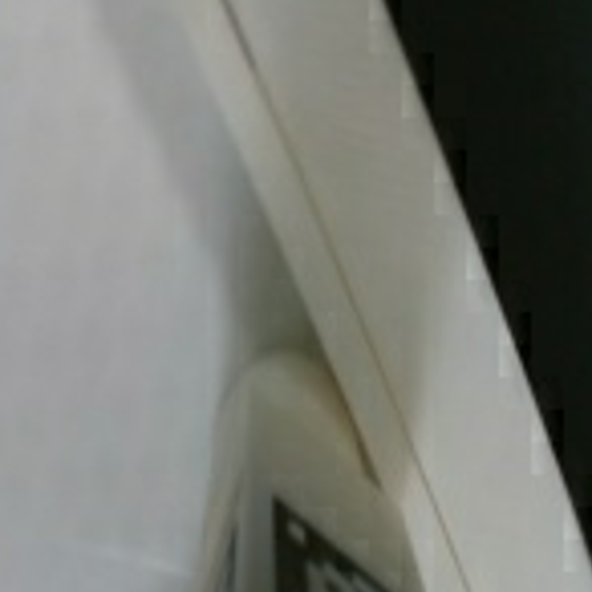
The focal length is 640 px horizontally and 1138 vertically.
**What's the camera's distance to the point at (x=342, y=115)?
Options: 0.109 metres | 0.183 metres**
0.109 metres

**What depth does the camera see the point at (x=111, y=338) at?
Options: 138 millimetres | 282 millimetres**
138 millimetres

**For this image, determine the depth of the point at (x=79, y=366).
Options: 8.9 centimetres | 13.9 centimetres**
13.9 centimetres

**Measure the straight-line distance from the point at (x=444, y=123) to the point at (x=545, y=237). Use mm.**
27 millimetres.

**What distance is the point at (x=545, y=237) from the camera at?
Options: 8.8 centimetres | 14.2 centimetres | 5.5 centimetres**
14.2 centimetres

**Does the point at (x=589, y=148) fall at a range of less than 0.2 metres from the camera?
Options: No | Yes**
Yes

